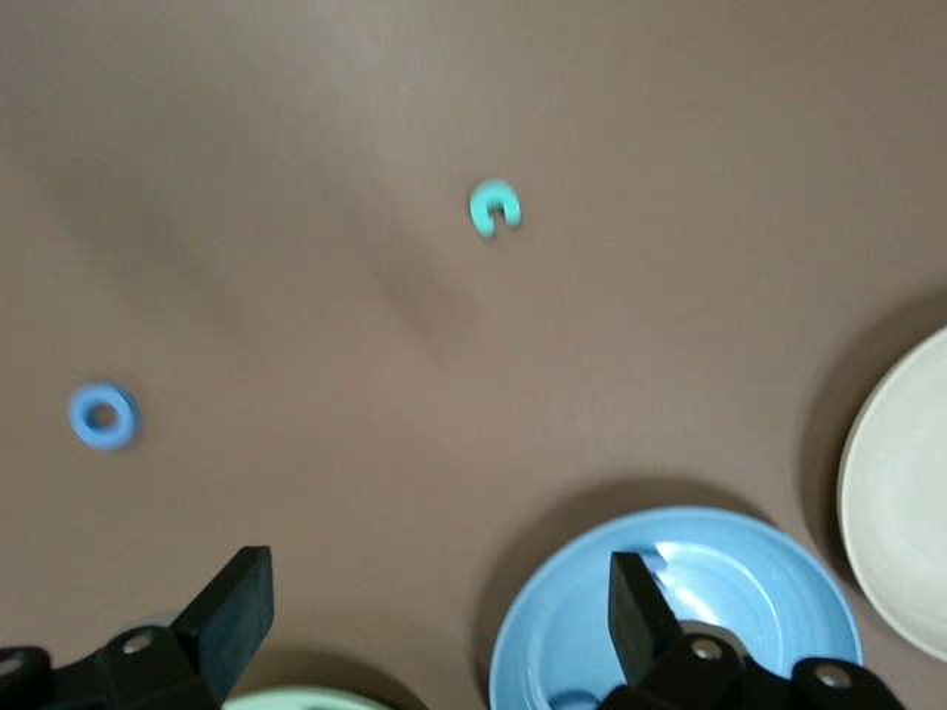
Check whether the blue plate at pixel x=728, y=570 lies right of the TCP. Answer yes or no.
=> yes
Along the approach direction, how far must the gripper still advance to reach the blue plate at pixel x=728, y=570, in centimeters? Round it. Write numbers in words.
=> fourteen centimetres
